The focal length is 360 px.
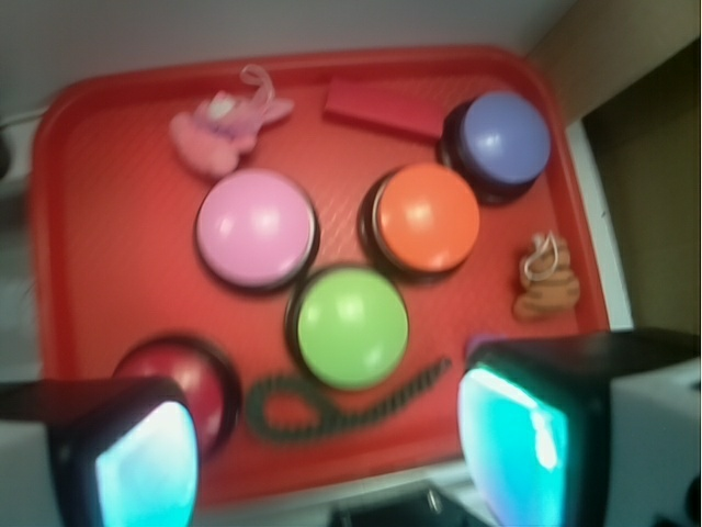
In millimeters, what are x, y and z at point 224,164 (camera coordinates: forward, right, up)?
(231, -70, 67)

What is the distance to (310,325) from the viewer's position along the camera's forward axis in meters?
0.22

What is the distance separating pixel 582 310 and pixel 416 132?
0.634 ft

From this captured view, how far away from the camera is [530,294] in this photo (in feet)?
0.86

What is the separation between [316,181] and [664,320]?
31.6 centimetres

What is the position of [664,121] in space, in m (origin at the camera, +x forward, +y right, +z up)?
(0.255, 0.260, 0.116)

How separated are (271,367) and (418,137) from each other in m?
0.20

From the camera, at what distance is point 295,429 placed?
0.756 ft

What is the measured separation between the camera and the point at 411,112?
0.27 metres

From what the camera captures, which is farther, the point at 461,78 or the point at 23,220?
the point at 461,78

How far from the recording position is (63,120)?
0.24 metres

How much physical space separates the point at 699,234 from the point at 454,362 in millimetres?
215

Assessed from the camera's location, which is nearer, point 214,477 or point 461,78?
point 214,477

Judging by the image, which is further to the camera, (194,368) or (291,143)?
(291,143)

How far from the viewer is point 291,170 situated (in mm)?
264

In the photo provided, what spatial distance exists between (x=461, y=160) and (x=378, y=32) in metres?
0.11

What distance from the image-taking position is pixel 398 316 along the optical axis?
0.762 feet

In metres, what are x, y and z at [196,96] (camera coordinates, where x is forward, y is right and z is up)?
(0.265, -0.103, 0.130)

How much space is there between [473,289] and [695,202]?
184 mm

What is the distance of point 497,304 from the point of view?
27.4 cm

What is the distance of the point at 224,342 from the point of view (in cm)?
24.3
